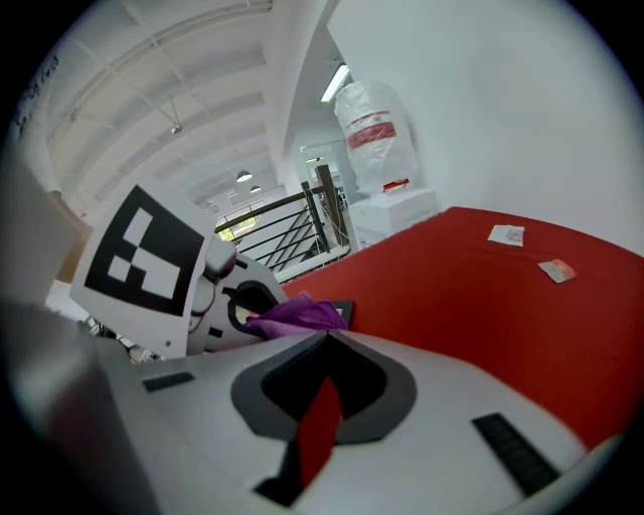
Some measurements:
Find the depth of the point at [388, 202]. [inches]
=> The picture puts the point at [388, 202] at a depth of 19.6 in.
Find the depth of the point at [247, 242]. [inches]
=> The picture puts the point at [247, 242] at a depth of 94.9 in.
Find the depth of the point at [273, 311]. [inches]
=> The picture puts the point at [273, 311] at a depth of 6.1 in.
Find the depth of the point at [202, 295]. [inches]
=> The picture puts the point at [202, 295] at a depth of 3.4 in.
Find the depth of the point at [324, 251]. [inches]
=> The picture puts the point at [324, 251] at a depth of 91.8 in.
